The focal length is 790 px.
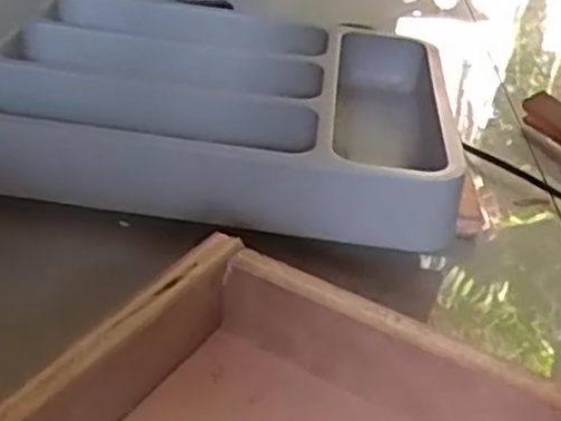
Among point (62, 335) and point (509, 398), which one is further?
point (62, 335)

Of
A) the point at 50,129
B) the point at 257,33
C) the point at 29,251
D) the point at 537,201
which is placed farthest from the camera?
the point at 257,33

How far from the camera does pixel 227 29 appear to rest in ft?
2.31

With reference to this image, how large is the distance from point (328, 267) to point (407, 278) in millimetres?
53

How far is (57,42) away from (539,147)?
1.412 ft

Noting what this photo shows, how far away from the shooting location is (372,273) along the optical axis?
52.5 centimetres

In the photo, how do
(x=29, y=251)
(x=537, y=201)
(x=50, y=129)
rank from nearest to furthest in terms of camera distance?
(x=50, y=129)
(x=29, y=251)
(x=537, y=201)

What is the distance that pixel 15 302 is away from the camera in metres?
0.59

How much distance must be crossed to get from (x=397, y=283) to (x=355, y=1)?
0.81m

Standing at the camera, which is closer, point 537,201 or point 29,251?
point 29,251

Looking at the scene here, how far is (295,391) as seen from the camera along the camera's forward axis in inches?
15.89

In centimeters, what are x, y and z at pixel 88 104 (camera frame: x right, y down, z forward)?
(-14.5, -8.0, 59.9)

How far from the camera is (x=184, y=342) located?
1.314 feet

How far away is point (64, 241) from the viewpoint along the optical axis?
1.818ft

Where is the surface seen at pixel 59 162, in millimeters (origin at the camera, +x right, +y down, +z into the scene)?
(-143, -31, 514)

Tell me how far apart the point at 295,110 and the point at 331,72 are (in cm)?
8.2

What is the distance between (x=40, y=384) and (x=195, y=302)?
97 millimetres

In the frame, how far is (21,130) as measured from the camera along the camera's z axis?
1.675ft

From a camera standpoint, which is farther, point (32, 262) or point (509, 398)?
point (32, 262)

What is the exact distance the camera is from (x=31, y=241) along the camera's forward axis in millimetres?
554

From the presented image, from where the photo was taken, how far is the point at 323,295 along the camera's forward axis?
40.0 cm

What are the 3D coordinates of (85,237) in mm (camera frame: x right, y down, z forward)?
(-135, 19, 551)

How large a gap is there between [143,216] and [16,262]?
0.10m
